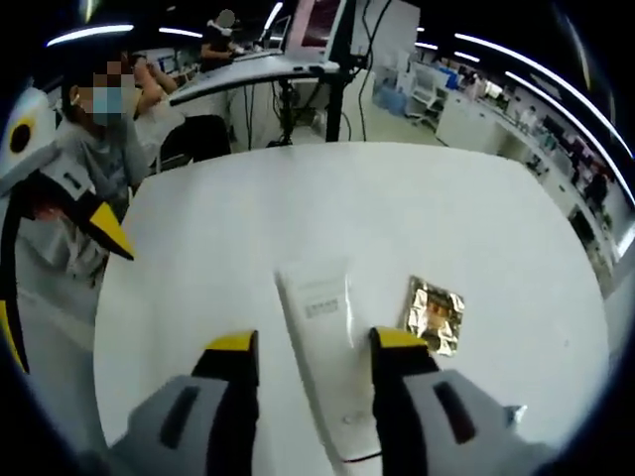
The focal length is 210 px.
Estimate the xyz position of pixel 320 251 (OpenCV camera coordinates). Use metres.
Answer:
(0.005, 0.014, 0.192)

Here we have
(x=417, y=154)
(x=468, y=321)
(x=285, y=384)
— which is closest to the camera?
(x=285, y=384)

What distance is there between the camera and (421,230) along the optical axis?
0.704 feet

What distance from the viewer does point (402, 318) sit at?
0.498ft

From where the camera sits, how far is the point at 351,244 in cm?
19.9

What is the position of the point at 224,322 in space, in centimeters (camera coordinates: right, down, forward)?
(-7.2, 6.8, 14.4)

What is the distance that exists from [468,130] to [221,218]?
8.464 ft

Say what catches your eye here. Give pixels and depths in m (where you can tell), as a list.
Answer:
- gold sachet (434, 312): 0.153 m
- seated person (93, 129)
- round white table (397, 207): 0.236 m
- long white tube (317, 328): 0.147 m

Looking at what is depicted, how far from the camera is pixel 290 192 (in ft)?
0.793

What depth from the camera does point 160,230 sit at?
0.644ft

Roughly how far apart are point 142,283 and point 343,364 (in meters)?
0.204

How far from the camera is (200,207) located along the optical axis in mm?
221

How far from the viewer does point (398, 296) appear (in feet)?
0.542

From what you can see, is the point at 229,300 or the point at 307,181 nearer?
the point at 229,300

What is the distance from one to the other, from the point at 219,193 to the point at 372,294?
0.209m

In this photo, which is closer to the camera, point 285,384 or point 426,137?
point 285,384

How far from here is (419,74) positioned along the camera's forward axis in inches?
81.08

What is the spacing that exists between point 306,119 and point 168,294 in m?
2.121
